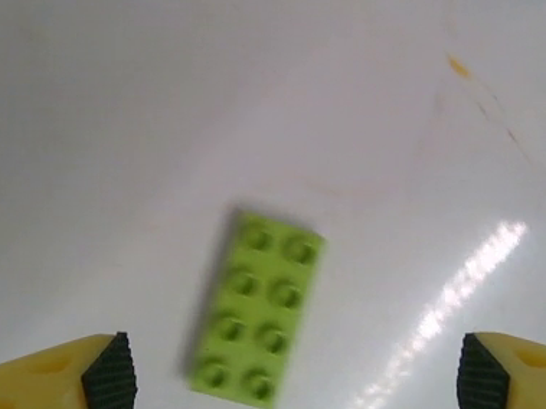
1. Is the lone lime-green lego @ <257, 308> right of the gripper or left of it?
Left.
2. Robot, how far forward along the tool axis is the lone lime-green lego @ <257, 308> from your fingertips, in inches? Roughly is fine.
Approx. 3 in.
